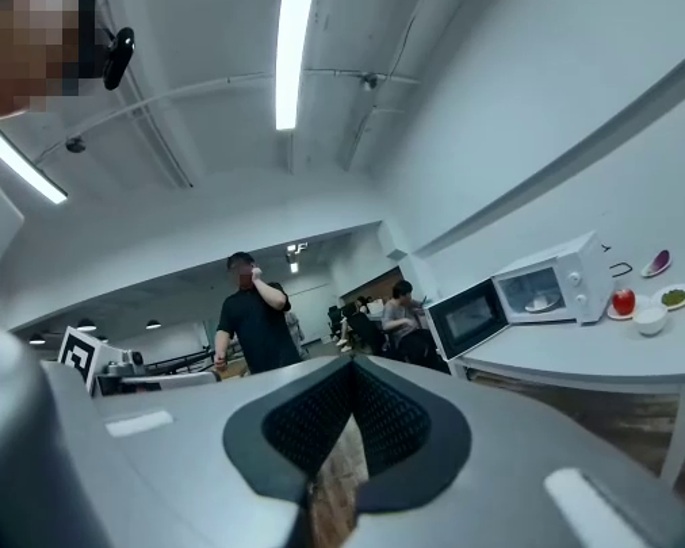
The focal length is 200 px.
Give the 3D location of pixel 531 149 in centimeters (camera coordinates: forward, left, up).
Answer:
(95.7, -134.7, 88.2)

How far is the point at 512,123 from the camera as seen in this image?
999 millimetres

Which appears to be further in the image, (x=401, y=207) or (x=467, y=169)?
(x=401, y=207)

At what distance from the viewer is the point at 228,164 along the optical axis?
248.8 centimetres

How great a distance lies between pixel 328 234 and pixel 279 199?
85.1cm

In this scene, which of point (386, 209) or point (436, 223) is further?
point (386, 209)

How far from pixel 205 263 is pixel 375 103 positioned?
108.26 inches

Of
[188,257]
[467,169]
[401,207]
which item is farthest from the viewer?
[401,207]

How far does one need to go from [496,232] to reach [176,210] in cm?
388.0

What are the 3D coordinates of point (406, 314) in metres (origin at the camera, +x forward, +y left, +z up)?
(2.220, -0.718, -0.466)

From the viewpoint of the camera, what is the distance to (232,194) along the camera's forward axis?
259.0cm

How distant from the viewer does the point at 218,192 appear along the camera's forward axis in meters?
2.549

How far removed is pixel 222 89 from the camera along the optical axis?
1.424m

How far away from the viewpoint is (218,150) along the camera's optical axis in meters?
2.191

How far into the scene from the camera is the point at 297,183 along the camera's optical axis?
9.278 feet

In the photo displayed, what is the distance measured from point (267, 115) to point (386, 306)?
259.1 cm

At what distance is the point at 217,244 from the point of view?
2.414 m

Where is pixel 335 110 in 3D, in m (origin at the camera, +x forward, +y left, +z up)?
(2.018, 0.126, 1.947)

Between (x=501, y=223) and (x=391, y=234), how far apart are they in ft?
5.092

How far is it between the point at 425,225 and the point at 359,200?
43.69 inches

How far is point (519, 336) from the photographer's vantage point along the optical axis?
62.5 cm

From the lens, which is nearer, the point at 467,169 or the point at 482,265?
the point at 467,169

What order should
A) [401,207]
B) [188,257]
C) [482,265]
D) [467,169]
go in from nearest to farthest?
[467,169]
[482,265]
[188,257]
[401,207]
